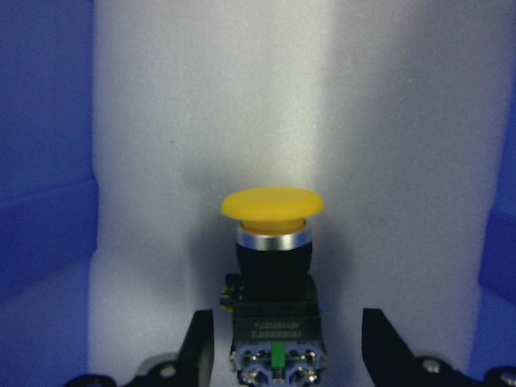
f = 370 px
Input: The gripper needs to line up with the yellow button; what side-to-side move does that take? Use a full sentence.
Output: Measured sideways from the fingers, the position of the yellow button is 0.3 inches to the left.
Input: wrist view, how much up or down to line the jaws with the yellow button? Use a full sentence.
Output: In the gripper's own frame, the yellow button's up/down displacement from the approach line is 2.1 inches up.
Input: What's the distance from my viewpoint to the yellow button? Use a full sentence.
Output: The photo places the yellow button at a depth of 5.3 inches.
